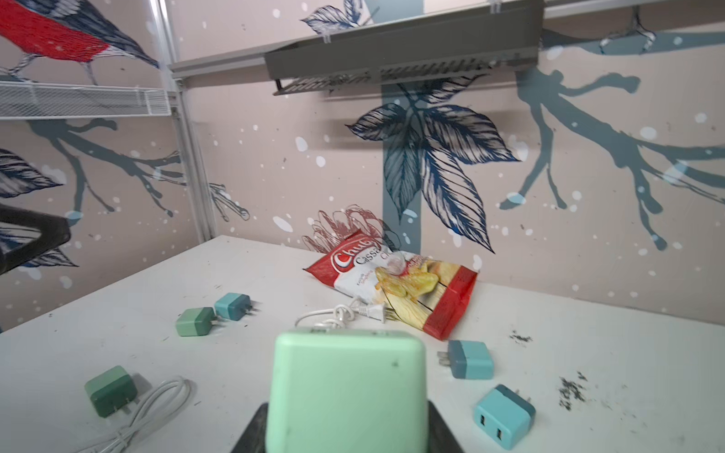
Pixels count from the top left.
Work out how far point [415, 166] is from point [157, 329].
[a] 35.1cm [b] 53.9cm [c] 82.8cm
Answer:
[b]
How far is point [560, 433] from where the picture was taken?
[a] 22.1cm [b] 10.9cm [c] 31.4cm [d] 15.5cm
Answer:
[c]
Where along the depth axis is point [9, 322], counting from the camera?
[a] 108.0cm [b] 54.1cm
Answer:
[b]
